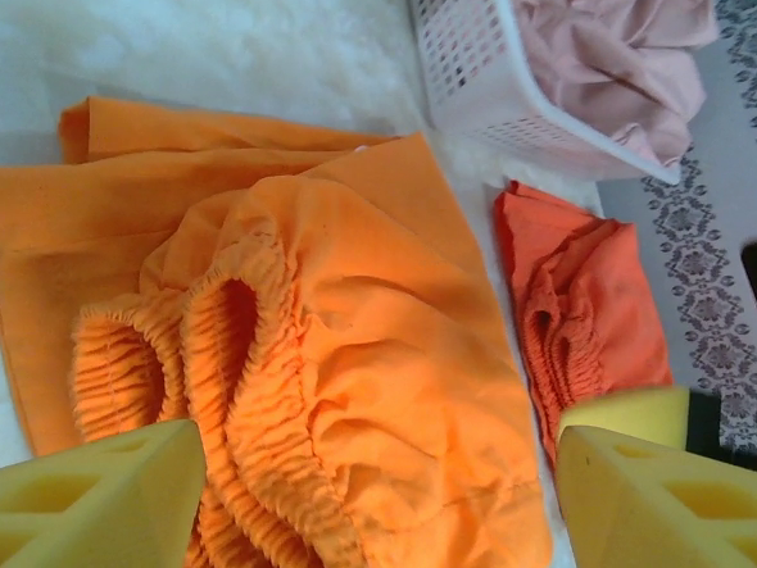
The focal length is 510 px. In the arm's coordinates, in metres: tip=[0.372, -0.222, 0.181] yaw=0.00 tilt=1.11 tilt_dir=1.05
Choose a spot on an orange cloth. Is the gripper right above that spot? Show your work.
Orange cloth: pixel (321, 299)
Where the gripper would land: (94, 469)
Offset right in the picture ≈ 0.062 m
Offset up in the picture ≈ 0.074 m
Picture right, in the arm's axes = (cos(yaw), sin(yaw)) = (cos(0.00), sin(0.00)) = (1.000, 0.000)
Picture up, in the arm's axes = (-sin(yaw), cos(yaw)) = (0.000, 1.000)
Move = offset right * picture right + offset up * picture up = 0.062 * (1.000, 0.000) + 0.074 * (0.000, 1.000) = (0.062, 0.074) m
New position = tip + move = (0.372, -0.222) + (0.062, 0.074) = (0.434, -0.148) m
Length of the move = sqrt(0.062^2 + 0.074^2) = 0.097 m
Lined up (within 0.02 m)? 0.097 >= 0.02, so no
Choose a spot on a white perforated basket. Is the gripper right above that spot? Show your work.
White perforated basket: pixel (485, 96)
Where the gripper would land: (94, 469)
Offset right in the picture ≈ 0.178 m
Offset up in the picture ≈ 0.254 m
Picture right, in the arm's axes = (cos(yaw), sin(yaw)) = (cos(0.00), sin(0.00)) = (1.000, 0.000)
Picture up, in the arm's axes = (-sin(yaw), cos(yaw)) = (0.000, 1.000)
Move = offset right * picture right + offset up * picture up = 0.178 * (1.000, 0.000) + 0.254 * (0.000, 1.000) = (0.178, 0.254) m
New position = tip + move = (0.372, -0.222) + (0.178, 0.254) = (0.550, 0.032) m
Length of the move = sqrt(0.178^2 + 0.254^2) = 0.310 m
Lined up (within 0.02 m)? 0.310 >= 0.02, so no
